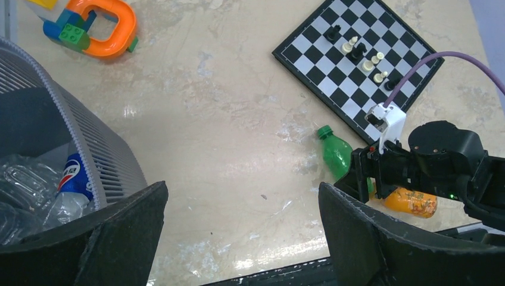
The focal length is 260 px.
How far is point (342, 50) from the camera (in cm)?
58.2
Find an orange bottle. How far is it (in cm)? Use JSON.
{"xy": [411, 202], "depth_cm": 50.2}
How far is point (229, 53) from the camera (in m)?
0.557
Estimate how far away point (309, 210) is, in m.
0.530
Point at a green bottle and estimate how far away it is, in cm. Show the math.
Location: (337, 150)
Endpoints: (323, 157), (347, 143)
Size in the image = sqrt((347 - 323)**2 + (157 - 143)**2) = 28 px
Actual size ~ 5.8 cm
Distance from the camera = focal length * actual size / size in the image = 260 * 5.8 / 28 = 53.9 cm
